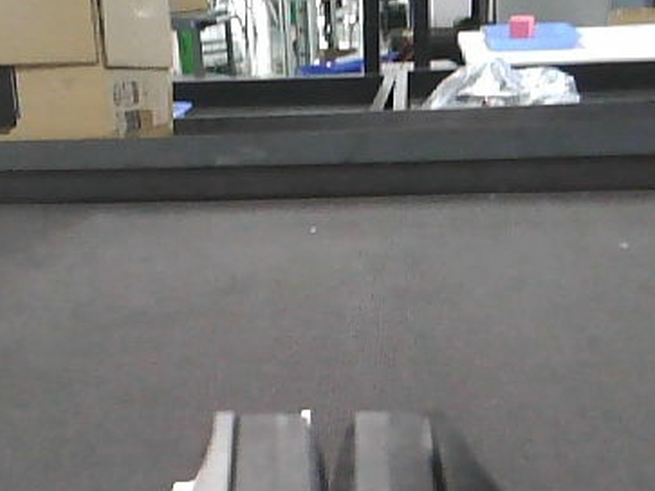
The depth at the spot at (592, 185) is 97 cm.
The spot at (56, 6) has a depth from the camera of 101 cm.
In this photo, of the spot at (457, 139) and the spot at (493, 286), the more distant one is the spot at (457, 139).
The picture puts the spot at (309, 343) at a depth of 68 cm.
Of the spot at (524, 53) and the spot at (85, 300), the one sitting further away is the spot at (524, 53).
